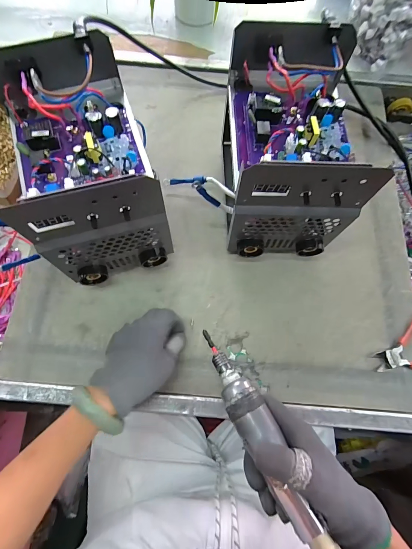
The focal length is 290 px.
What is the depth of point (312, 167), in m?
0.326
